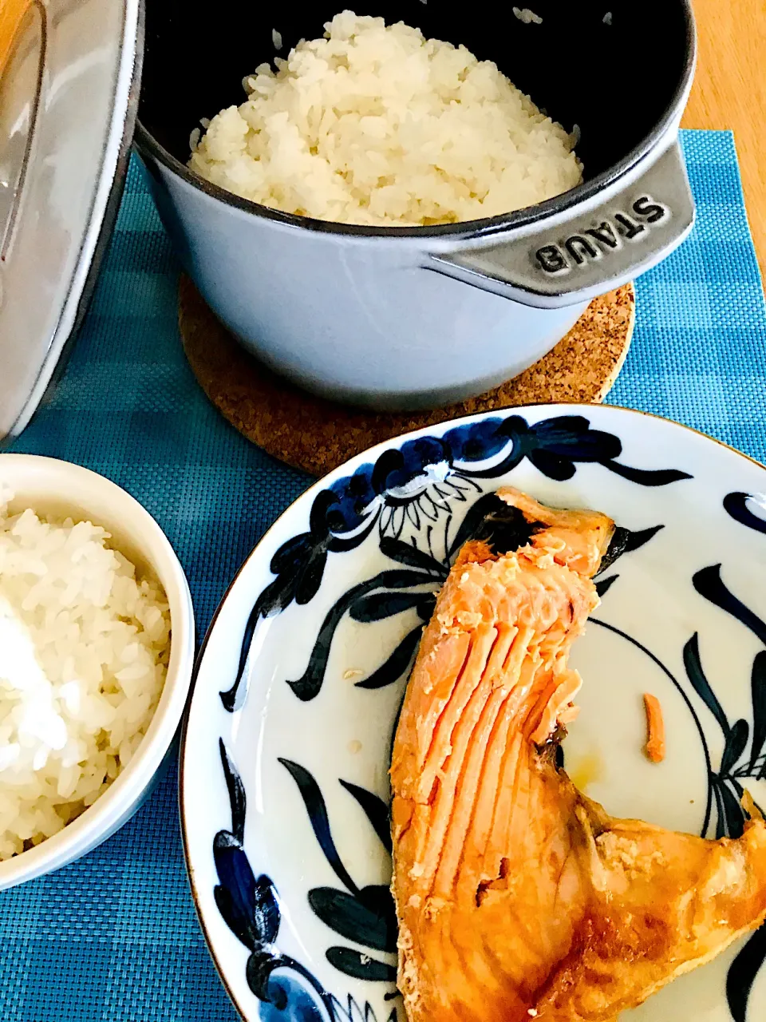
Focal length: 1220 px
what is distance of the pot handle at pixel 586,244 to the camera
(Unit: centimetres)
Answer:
31.4 centimetres
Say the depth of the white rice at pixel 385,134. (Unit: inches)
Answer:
15.5 inches
